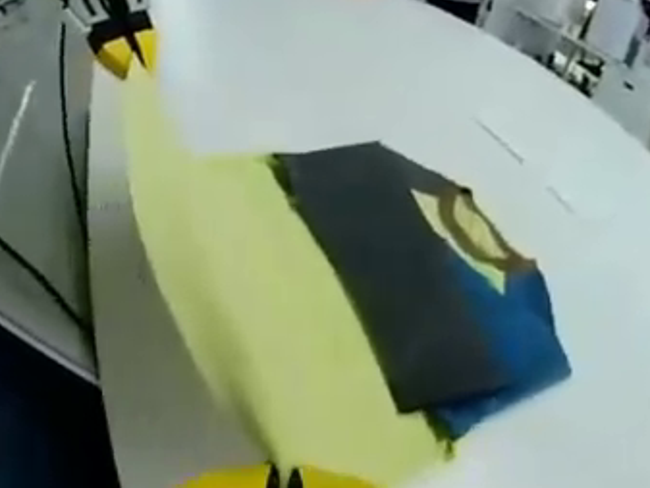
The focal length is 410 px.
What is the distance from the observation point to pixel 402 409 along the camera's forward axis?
0.258 m

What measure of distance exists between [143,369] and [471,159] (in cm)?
46.6

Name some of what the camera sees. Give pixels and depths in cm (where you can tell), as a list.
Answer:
- yellow template sheet [238, 301]
- dark blue folded garment [433, 272]: 34.5 cm
- white table [643, 417]

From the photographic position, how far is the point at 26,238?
9.89 inches

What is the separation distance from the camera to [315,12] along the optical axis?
96.2 cm

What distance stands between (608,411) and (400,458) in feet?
0.657

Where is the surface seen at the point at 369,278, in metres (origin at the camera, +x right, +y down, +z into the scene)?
(0.037, 0.028, 0.333)

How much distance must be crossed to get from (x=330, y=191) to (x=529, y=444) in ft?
0.951

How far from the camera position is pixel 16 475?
0.562 ft

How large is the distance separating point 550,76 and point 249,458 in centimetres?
116.8

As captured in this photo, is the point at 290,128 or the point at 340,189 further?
the point at 290,128

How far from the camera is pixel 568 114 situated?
0.755 metres

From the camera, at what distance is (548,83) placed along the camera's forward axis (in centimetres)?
89.1

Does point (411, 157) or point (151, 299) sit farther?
point (411, 157)

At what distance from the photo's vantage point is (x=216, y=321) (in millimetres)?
147

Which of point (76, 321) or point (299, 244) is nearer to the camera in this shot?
point (76, 321)

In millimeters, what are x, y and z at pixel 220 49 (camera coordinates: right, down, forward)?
(-184, -368, 684)

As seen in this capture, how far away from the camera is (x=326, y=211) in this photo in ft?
1.258
